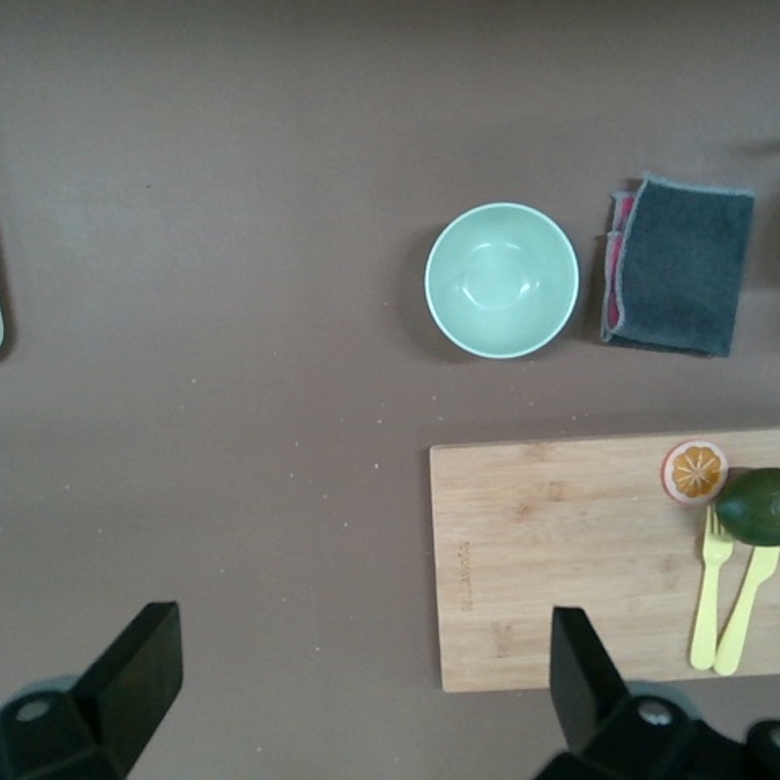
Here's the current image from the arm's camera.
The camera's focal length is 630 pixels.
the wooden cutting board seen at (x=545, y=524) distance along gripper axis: 389 millimeters.
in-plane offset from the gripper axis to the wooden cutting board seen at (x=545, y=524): Right: 132 millimeters, down: 104 millimeters.
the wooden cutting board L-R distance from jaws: Right: 132 millimeters.
